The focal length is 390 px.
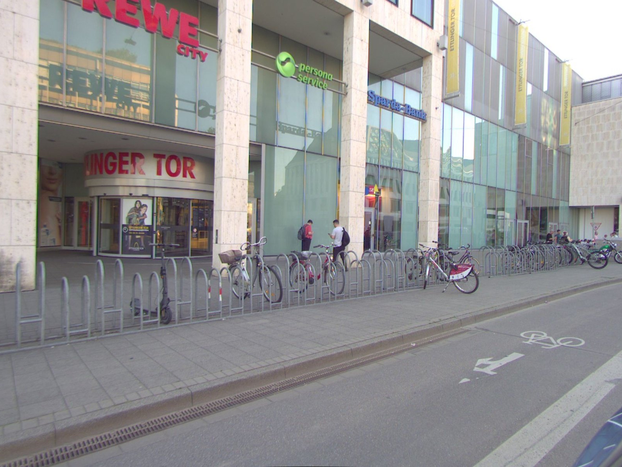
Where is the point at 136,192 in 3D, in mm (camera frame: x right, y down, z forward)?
(-6847, -1541, 15071)

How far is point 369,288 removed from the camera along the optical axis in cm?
844

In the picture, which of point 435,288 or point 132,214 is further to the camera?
point 132,214

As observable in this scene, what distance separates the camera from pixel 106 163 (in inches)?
591

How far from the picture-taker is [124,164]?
48.6 feet

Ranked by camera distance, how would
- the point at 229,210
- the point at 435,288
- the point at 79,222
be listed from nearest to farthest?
the point at 435,288, the point at 229,210, the point at 79,222

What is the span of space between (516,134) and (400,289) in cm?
2664

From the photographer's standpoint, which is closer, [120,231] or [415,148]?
[120,231]

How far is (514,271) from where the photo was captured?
13.9 meters

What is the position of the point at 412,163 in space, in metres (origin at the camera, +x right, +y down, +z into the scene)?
(5.75, -3.80, 21.85)

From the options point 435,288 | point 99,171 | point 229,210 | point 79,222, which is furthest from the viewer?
point 79,222

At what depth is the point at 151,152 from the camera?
589 inches

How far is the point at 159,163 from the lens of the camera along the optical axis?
15.0 m

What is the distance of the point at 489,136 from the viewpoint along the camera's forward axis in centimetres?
2759

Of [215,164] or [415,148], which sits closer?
[215,164]

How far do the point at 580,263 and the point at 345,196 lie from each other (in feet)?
39.1

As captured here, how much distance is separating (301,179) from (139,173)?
6.49m

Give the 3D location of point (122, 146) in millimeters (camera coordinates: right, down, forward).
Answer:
(-7263, -3200, 14782)

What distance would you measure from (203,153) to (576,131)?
39.2m

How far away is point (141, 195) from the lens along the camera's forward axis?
15.3 meters

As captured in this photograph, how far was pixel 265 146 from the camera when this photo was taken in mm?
15530

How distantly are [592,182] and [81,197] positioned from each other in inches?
1702

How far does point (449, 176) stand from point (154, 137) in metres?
17.8
